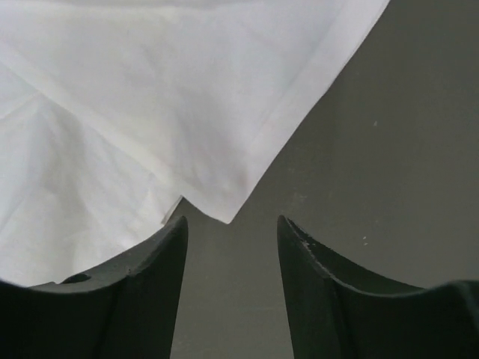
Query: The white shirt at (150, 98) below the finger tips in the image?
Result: No.
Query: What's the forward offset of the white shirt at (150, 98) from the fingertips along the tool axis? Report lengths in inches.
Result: Looking down the gripper's axis, the fingertips are behind the white shirt at (150, 98) by 3.0 inches.
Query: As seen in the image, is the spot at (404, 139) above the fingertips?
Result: Yes.
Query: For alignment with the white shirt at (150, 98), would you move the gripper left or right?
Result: The lateral correction needed for the white shirt at (150, 98) is to the left.
